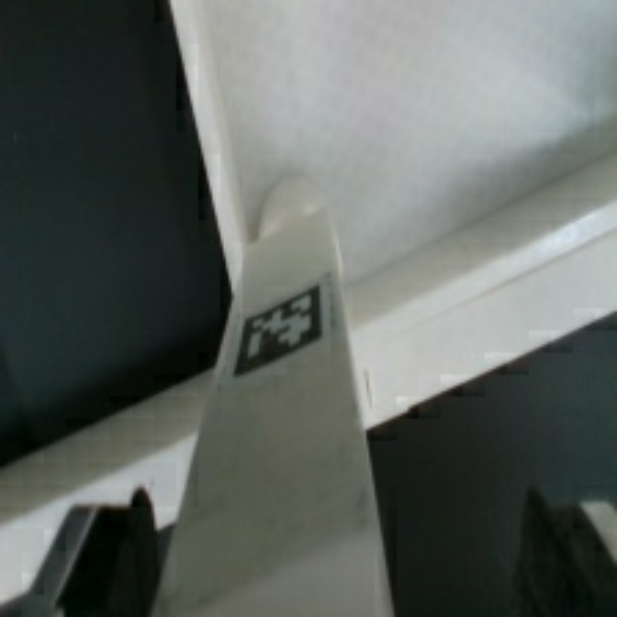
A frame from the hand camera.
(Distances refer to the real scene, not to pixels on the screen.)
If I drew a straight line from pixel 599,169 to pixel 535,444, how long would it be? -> Just about 8.5cm.
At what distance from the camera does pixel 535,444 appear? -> The camera is 22.9cm from pixel 535,444.
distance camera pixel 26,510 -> It's 18.2cm away.
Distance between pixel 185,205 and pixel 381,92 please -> Just about 8.6cm.
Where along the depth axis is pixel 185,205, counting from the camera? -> 18.5cm.
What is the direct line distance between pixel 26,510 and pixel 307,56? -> They're about 15.7cm apart.
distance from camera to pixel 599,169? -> Depth: 18.9cm.
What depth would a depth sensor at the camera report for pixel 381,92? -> Roughly 18.1cm from the viewpoint.
